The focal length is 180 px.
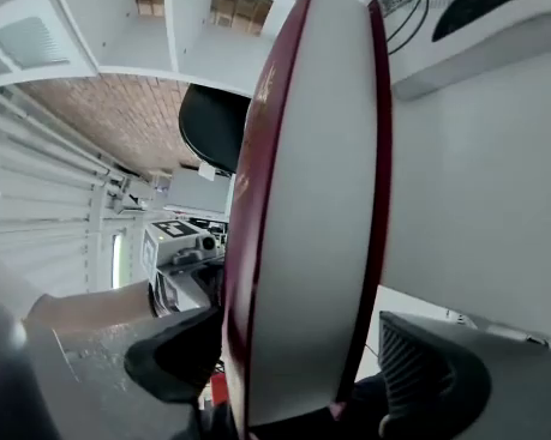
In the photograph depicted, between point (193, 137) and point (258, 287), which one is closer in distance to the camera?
point (258, 287)

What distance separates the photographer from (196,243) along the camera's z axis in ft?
0.776

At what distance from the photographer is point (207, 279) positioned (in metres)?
0.205

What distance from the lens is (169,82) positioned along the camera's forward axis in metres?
0.770

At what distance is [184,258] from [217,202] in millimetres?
2217

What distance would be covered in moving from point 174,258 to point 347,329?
212 mm

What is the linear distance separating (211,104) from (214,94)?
0.036 meters

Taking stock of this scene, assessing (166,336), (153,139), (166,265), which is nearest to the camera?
(166,336)

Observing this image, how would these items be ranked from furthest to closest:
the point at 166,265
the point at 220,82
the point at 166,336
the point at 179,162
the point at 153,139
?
the point at 179,162 → the point at 153,139 → the point at 220,82 → the point at 166,265 → the point at 166,336

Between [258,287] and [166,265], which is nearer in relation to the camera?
[258,287]

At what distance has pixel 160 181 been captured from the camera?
2.727 m

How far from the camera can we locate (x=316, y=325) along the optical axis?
55 millimetres

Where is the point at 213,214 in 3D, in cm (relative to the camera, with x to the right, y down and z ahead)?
(-81.8, -8.1, 235.6)

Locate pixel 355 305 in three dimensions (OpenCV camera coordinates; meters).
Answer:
(0.028, 0.031, 0.058)

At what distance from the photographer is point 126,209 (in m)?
3.115

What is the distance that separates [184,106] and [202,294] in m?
0.485

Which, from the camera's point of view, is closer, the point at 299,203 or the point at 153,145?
the point at 299,203

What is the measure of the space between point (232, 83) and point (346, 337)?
55.7 centimetres

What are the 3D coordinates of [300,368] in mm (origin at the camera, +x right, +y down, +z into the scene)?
(8, 55, 55)

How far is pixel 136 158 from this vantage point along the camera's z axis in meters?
2.203

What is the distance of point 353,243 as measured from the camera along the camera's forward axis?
0.189 ft

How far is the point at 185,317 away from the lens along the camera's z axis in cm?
6.8
